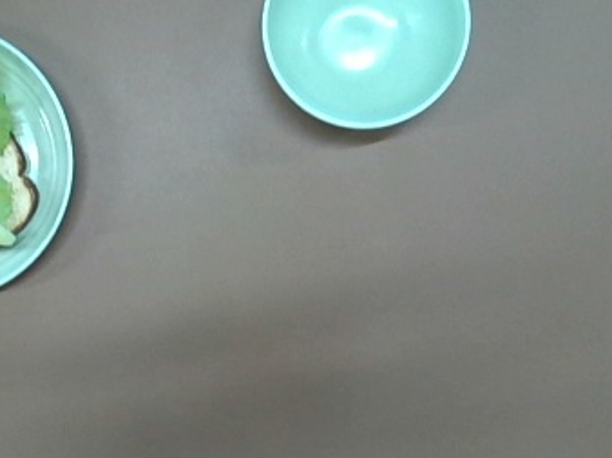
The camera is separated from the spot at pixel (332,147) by 0.524 m.
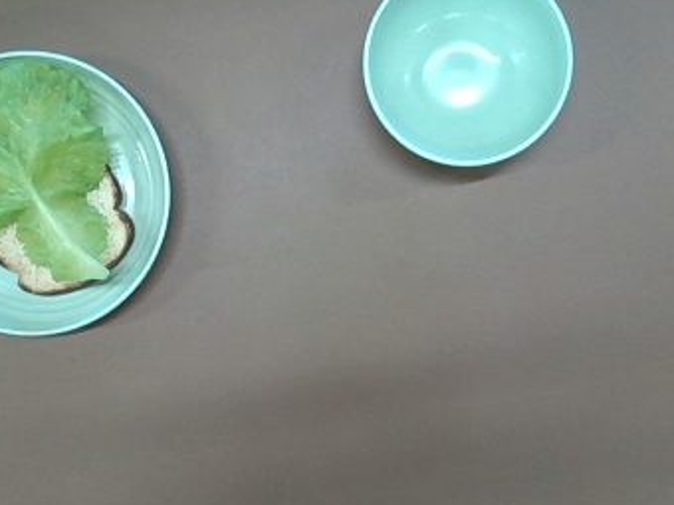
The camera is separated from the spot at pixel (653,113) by 0.549 m.
